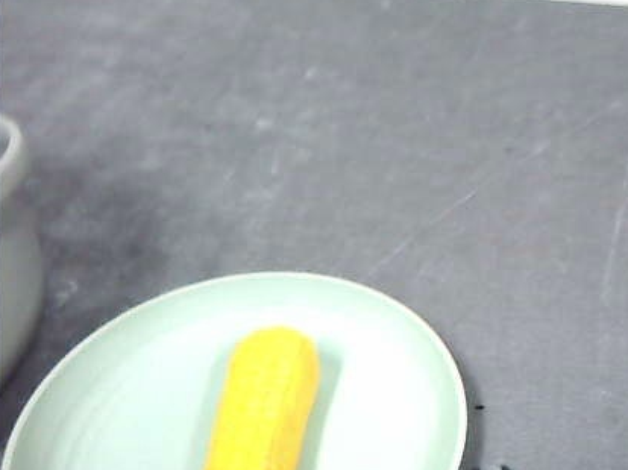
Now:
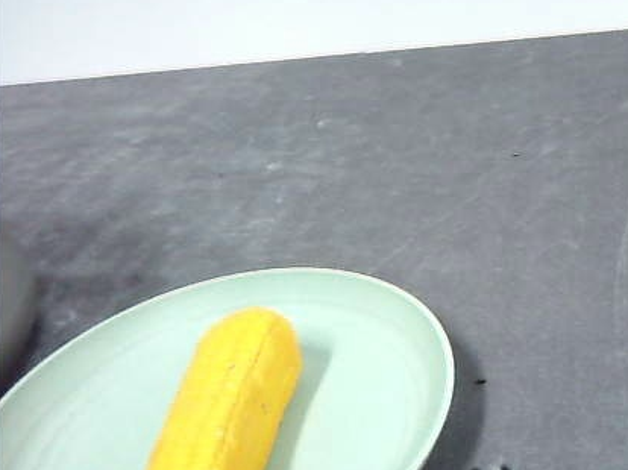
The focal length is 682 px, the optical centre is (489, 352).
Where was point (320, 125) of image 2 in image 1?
[309, 75]
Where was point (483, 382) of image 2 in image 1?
[481, 408]
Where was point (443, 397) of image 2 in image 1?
[455, 432]
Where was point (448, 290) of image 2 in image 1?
[447, 302]
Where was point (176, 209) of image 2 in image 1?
[165, 165]
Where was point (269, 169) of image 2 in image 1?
[259, 126]
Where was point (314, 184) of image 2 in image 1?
[308, 154]
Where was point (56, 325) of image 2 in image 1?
[59, 296]
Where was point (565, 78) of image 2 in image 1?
[556, 58]
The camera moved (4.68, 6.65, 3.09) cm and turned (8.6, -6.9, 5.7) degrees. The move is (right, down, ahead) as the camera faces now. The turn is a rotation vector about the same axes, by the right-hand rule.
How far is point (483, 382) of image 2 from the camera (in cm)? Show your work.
In image 1: (481, 408)
Lens distortion: small
Without the rotation = (481, 408) rotated by (-8.6, 6.9, -5.7) degrees = (575, 510)
Disparity in y = 510 - 382 = 128 px
Pixels from centre = 510 - 352 = 158 px
Depth = (focal length * move down - pixels from centre * move ahead) / disparity = (682 * 6.65 - 158 * 3.09) / 128 = (4535.3 - 488.22) / 128 = 4047.08 / 128 = 31.6 cm
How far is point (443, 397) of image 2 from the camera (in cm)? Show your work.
In image 1: (455, 432)
Lens distortion: small
Without the rotation = (455, 432) rotated by (-8.6, 6.9, -5.7) degrees = (551, 538)
Disparity in y = 538 - 397 = 141 px
Pixels from centre = 538 - 352 = 186 px
Depth = (focal length * move down - pixels from centre * move ahead) / disparity = (682 * 6.65 - 186 * 3.09) / 141 = (4535.3 - 574.74) / 141 = 3960.56 / 141 = 28.1 cm
